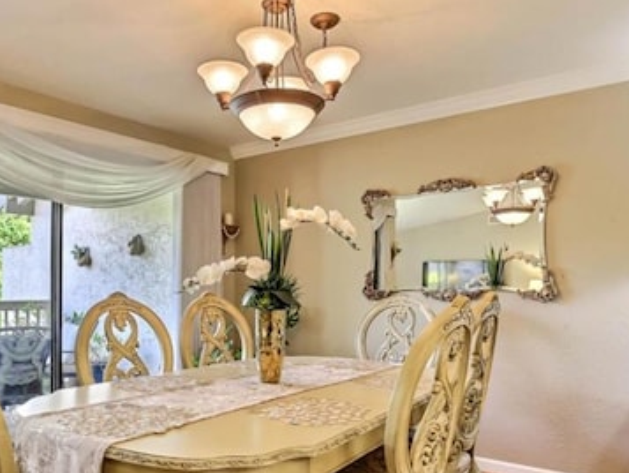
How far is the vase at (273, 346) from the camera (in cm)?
218.0
